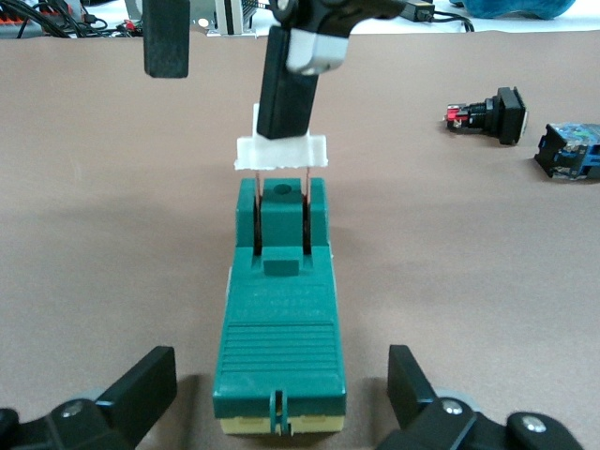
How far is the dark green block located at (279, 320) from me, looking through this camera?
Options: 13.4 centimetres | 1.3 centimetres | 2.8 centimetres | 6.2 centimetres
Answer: 13.4 centimetres
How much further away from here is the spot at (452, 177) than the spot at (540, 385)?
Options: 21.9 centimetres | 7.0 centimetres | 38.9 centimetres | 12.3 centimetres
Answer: 12.3 centimetres
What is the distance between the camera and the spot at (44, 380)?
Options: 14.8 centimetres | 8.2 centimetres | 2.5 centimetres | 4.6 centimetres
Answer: 14.8 centimetres
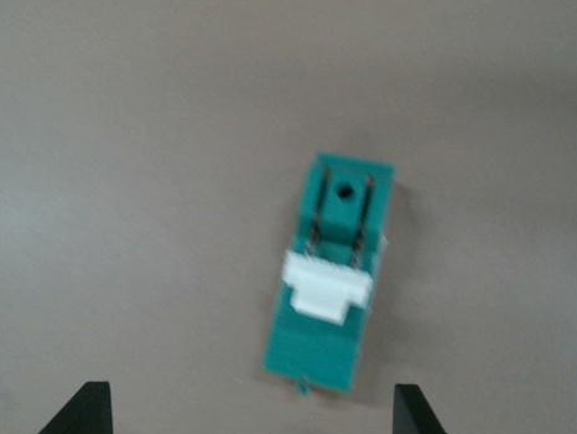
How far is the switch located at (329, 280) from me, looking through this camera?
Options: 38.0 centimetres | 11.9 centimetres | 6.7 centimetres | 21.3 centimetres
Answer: 21.3 centimetres
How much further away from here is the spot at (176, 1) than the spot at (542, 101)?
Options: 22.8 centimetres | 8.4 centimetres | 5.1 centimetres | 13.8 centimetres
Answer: 5.1 centimetres
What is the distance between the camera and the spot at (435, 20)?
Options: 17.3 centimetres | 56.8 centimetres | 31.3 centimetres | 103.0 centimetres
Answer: 31.3 centimetres
